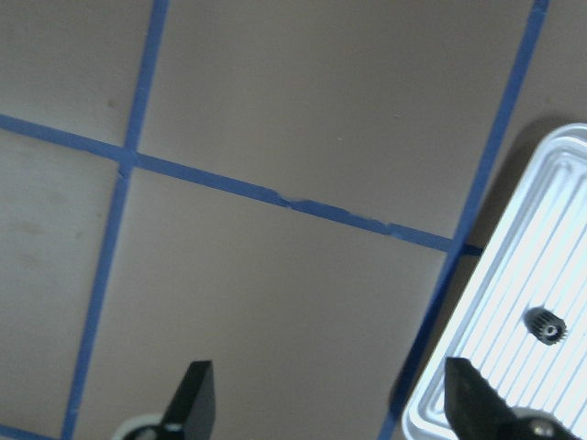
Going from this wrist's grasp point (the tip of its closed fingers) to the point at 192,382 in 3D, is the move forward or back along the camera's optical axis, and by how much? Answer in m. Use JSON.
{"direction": "back", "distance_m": 0.028}

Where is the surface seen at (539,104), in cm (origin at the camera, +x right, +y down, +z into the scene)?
(16.2, -7.7, 28.3)

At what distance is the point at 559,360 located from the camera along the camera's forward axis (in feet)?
1.039

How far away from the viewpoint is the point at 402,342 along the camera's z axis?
31.8 centimetres

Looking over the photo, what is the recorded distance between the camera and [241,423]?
334 millimetres

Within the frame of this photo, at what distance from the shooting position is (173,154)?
294mm

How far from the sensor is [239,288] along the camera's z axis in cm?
31.2

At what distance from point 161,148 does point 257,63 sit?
8.6cm

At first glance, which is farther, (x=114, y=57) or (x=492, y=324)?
(x=492, y=324)

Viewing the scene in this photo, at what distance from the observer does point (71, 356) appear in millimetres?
326

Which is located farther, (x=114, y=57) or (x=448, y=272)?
(x=448, y=272)

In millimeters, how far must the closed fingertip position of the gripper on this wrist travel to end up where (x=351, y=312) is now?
157

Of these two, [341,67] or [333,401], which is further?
[333,401]

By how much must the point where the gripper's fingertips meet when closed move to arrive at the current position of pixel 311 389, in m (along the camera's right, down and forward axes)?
(0.000, 0.072, 0.166)

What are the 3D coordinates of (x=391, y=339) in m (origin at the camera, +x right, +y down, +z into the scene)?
(0.071, 0.089, 0.317)

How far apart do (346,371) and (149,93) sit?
9.63 inches

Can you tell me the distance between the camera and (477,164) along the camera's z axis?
0.956ft

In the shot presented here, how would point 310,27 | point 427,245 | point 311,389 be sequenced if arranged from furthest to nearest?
point 311,389, point 427,245, point 310,27

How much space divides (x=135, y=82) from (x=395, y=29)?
175 mm

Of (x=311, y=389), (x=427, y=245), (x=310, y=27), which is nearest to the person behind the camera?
(x=310, y=27)

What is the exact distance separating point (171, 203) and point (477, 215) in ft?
0.703

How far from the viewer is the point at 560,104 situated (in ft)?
0.927

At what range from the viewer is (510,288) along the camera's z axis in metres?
0.306

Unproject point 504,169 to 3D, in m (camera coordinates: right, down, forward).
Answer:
(0.143, -0.035, 0.291)

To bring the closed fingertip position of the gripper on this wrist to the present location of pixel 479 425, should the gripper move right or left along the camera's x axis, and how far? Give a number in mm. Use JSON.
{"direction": "right", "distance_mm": 40}

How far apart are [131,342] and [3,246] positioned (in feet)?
0.382

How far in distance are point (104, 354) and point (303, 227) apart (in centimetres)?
18.1
